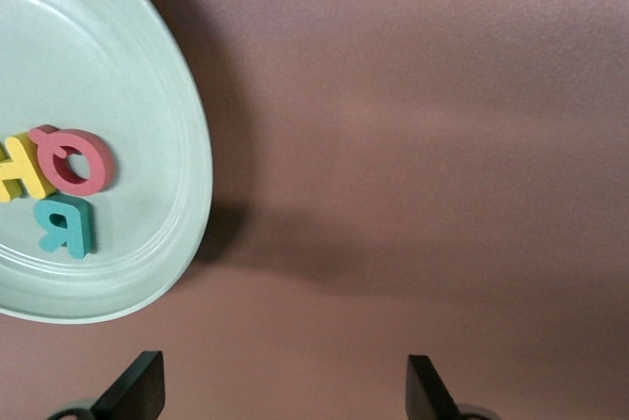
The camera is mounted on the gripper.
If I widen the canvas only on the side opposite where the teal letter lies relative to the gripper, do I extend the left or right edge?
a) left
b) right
b)
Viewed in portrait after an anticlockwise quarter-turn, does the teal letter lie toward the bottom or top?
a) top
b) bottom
b)
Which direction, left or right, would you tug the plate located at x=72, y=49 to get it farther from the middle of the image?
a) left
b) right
a)
